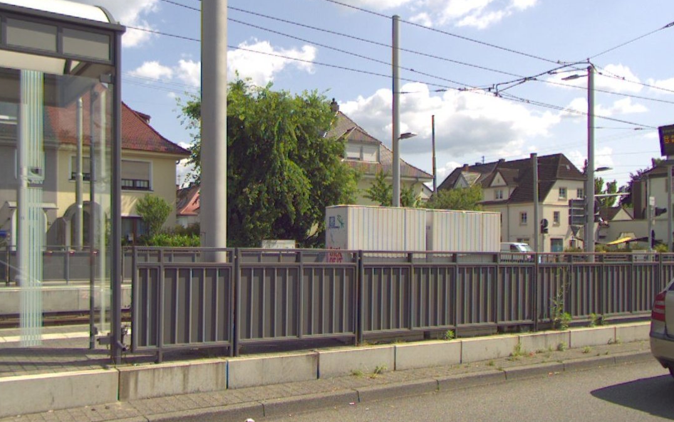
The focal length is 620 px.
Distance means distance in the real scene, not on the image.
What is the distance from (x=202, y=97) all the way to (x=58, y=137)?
26295mm

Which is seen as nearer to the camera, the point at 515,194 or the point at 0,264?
the point at 0,264

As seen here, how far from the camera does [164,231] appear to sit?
27.7m

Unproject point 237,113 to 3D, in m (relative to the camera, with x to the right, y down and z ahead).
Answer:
(-5.17, -4.79, 31.55)

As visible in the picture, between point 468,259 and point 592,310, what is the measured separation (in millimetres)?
2541

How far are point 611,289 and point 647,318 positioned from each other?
3061 mm

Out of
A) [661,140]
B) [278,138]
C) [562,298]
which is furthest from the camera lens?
[278,138]

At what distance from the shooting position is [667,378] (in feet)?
22.4

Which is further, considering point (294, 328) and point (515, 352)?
point (515, 352)

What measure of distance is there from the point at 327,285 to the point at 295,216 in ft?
87.5

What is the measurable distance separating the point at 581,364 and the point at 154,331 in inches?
199

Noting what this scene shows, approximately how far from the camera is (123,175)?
104ft

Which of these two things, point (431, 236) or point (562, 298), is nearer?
point (431, 236)

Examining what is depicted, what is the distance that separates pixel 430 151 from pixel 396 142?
32.7 meters

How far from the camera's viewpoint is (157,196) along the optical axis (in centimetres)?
2721

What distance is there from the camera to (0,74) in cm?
603

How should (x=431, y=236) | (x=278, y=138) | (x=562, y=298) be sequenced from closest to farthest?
(x=431, y=236) → (x=562, y=298) → (x=278, y=138)

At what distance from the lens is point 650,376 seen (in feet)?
22.9

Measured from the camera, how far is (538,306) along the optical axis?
8341 mm

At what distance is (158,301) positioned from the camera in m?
5.13

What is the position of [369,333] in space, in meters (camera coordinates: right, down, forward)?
(0.34, 1.26, 6.65)

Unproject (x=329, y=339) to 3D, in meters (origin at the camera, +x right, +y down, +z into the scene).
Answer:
(-0.08, 1.24, 6.21)

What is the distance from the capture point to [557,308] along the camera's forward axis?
856cm
